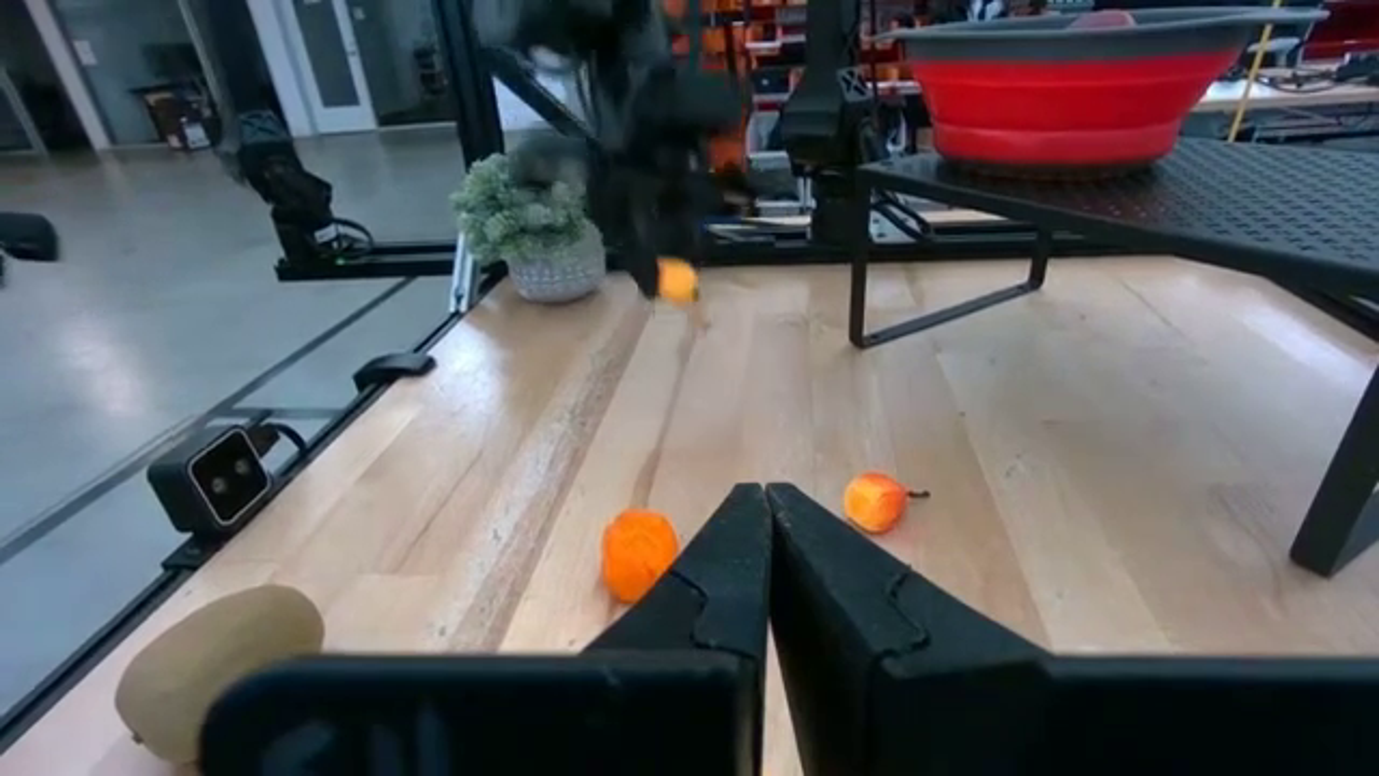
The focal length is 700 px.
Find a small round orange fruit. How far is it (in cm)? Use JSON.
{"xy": [638, 539], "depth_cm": 31.9}
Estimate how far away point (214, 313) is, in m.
3.163
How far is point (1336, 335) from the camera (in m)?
0.500
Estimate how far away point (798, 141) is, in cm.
65.9
